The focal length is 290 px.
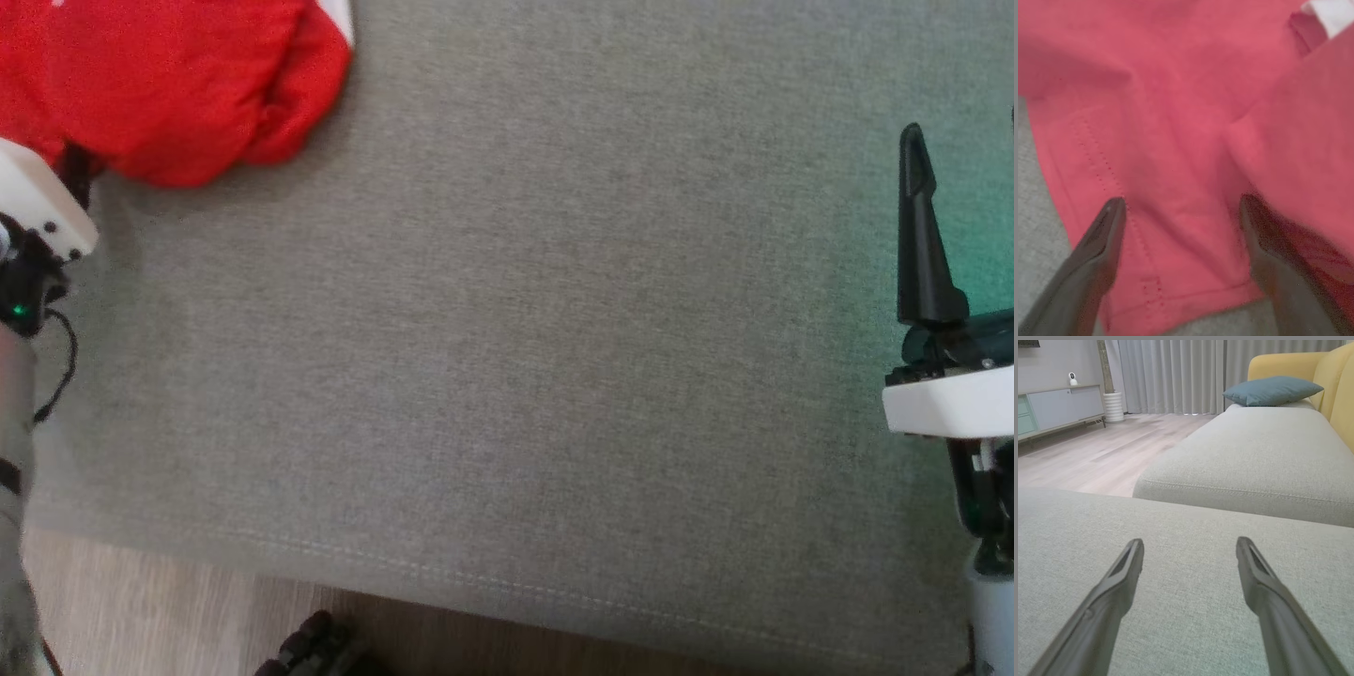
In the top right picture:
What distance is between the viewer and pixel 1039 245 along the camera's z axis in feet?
0.326

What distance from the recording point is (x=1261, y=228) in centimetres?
8.3

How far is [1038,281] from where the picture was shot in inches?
3.73

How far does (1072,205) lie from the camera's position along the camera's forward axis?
0.329ft

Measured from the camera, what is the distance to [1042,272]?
0.096 meters

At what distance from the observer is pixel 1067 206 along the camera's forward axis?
0.329ft

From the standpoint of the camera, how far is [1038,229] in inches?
3.99

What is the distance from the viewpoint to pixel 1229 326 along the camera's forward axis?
88 mm

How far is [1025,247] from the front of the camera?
9.9cm
